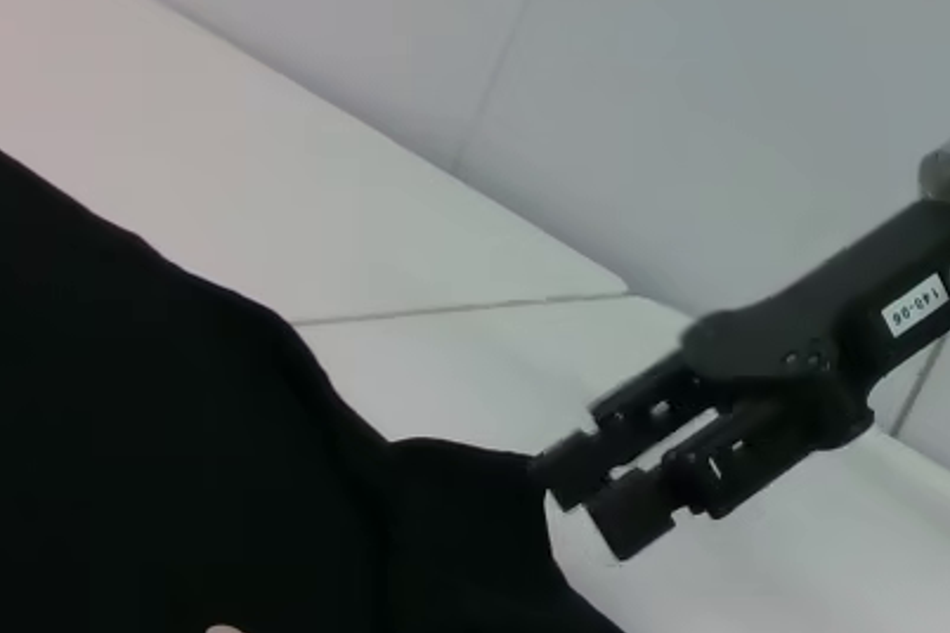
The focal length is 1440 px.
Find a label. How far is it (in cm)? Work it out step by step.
Position in the image: (927, 296)
Edge pixels: (886, 326), (942, 286)
Apparent size = √((942 − 886)² + (326 − 286)²) = 69 px
True size ≈ 2.2 cm
Depth = focal length × true size / apparent size = 1440 × 2.2 / 69 = 45.9 cm
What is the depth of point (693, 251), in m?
0.909
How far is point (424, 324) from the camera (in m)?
0.682
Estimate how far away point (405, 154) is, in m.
0.967
